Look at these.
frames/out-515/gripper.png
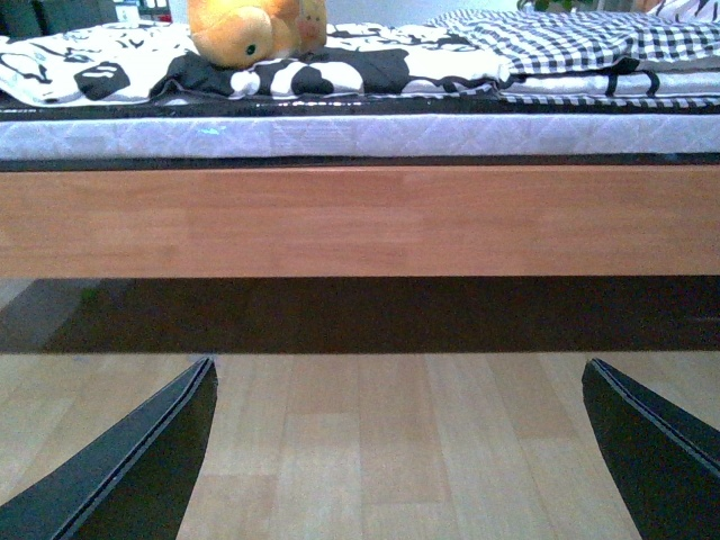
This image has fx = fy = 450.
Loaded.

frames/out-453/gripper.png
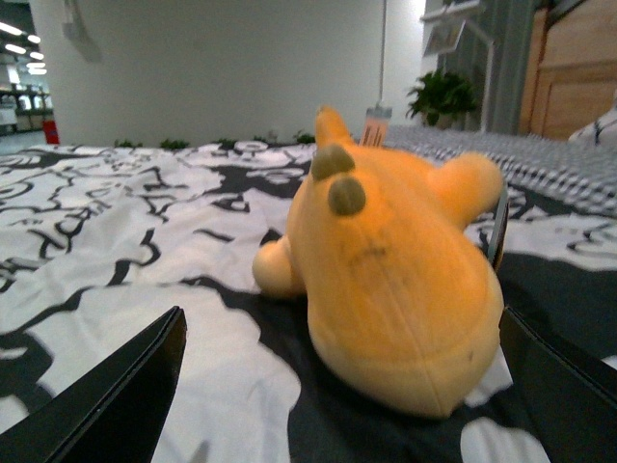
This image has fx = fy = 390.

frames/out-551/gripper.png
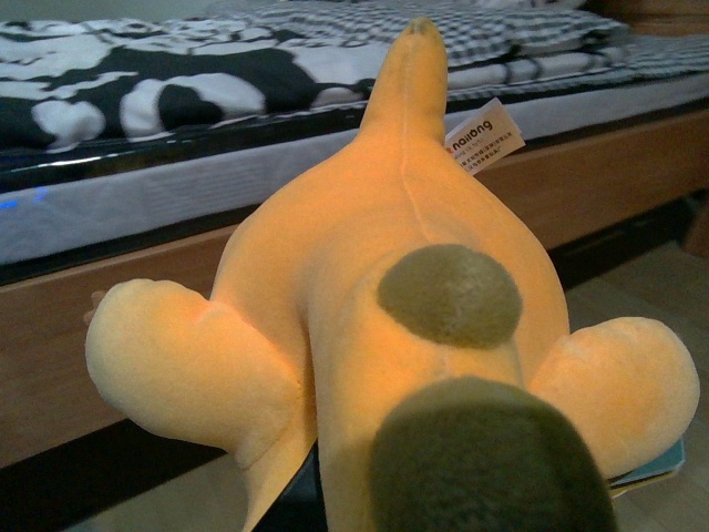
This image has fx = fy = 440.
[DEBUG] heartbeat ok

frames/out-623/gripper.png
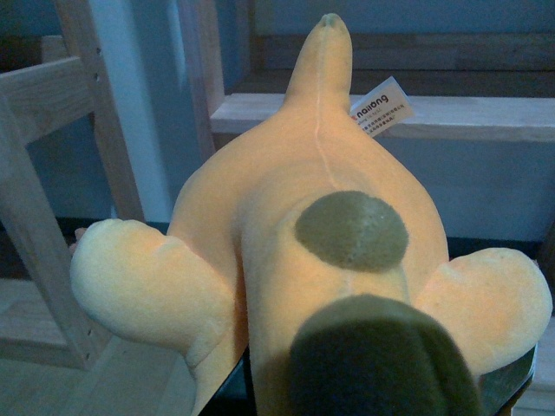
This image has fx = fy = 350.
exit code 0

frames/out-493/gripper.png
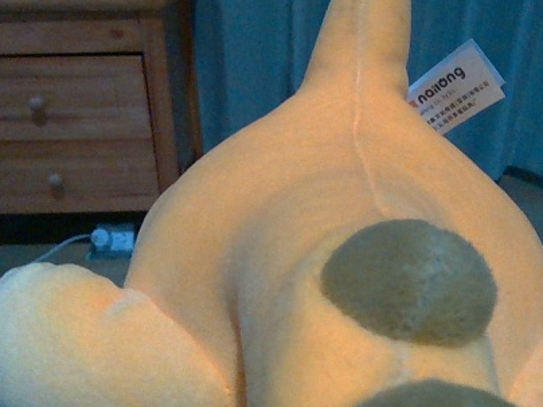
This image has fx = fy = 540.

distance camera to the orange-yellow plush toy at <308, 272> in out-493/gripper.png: 7 centimetres
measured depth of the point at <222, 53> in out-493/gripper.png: 130 centimetres
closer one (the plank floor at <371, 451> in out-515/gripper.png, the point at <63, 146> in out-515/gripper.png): the point at <63, 146> in out-515/gripper.png
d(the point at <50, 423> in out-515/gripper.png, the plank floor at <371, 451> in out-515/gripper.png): 54 centimetres
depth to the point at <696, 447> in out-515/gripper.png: 7 centimetres
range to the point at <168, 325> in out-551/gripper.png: 11 centimetres
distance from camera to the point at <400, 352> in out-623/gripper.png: 5 centimetres
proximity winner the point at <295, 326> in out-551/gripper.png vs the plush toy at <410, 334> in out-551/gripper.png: the plush toy at <410, 334> in out-551/gripper.png
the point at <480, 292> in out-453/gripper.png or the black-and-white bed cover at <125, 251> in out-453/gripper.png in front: the point at <480, 292> in out-453/gripper.png
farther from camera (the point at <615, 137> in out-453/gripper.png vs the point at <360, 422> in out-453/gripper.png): the point at <615, 137> in out-453/gripper.png
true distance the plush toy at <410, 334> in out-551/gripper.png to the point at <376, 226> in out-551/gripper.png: 4 centimetres
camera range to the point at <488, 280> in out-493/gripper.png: 7 centimetres
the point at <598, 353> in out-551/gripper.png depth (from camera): 11 centimetres
